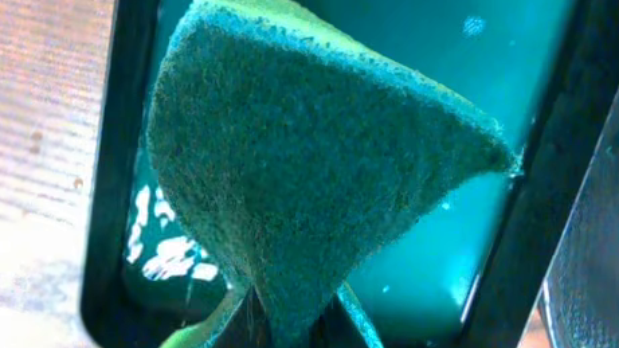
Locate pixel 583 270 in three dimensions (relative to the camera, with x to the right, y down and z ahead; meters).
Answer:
(0.143, 0.050, 0.235)

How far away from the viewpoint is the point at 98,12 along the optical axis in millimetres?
177

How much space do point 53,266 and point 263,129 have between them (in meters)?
0.19

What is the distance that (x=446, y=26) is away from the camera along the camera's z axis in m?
0.19

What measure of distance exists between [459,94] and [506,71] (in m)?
0.02

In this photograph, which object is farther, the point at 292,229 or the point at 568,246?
the point at 568,246

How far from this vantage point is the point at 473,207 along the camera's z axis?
21.7 cm

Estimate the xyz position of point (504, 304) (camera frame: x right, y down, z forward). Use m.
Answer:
(0.091, 0.061, 0.210)

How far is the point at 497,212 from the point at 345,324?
0.548ft

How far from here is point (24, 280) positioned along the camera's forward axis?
0.21 m

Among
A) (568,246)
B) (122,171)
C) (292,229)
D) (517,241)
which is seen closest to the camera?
(292,229)

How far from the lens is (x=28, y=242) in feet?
0.67

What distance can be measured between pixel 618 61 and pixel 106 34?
0.680 feet

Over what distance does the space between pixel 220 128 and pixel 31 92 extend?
5.98 inches

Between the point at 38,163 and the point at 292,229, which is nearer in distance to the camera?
the point at 292,229

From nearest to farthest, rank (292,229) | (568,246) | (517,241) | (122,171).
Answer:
1. (292,229)
2. (122,171)
3. (517,241)
4. (568,246)

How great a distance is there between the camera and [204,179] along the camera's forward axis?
0.08 meters

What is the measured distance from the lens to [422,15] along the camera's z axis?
7.45 inches

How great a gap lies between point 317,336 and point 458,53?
160 millimetres

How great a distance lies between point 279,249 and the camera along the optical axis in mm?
79

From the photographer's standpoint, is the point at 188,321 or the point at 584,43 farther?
the point at 188,321

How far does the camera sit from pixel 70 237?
205 millimetres

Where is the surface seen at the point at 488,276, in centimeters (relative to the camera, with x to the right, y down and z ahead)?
(8.8, 5.0, 22.2)
